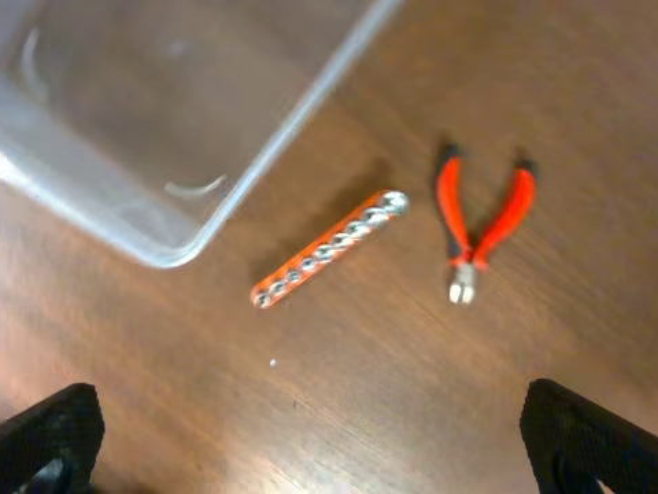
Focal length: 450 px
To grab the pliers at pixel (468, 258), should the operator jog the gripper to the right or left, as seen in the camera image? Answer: Right.
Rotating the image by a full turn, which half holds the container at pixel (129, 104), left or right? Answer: Left.
